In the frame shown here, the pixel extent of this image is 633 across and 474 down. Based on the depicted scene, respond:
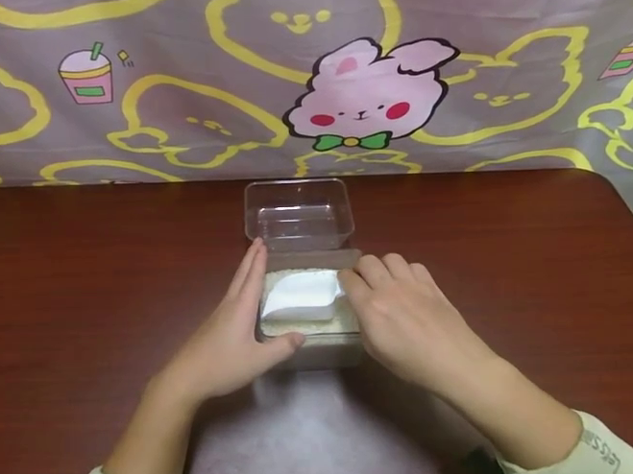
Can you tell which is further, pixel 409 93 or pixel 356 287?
pixel 409 93

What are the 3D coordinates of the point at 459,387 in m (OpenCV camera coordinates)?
(0.100, 0.117, 0.347)

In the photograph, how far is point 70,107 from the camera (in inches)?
19.22

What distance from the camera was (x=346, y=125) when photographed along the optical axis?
55.1cm

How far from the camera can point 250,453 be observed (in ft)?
1.561

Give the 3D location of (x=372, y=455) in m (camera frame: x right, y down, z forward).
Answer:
(0.054, 0.241, 0.486)

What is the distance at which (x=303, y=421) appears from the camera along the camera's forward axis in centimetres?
50.2

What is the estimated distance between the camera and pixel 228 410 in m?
0.501

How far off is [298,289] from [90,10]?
36.1cm

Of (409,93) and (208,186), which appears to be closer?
(409,93)

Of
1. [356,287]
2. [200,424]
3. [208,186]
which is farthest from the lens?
[208,186]

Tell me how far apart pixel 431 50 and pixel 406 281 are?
276mm

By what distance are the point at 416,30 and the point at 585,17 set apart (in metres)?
0.155

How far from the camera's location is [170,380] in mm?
382

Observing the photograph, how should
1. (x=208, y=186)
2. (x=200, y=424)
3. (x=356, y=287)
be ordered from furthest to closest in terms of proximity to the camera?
(x=208, y=186) → (x=200, y=424) → (x=356, y=287)

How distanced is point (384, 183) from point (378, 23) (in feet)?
1.065

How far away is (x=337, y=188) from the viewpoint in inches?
24.87

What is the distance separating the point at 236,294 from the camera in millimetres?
430

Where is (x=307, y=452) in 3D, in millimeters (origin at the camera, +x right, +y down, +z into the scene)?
(-10, 240, 483)

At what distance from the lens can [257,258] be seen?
17.80 inches

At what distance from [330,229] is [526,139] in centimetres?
30.5

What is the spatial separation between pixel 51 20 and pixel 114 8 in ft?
0.203
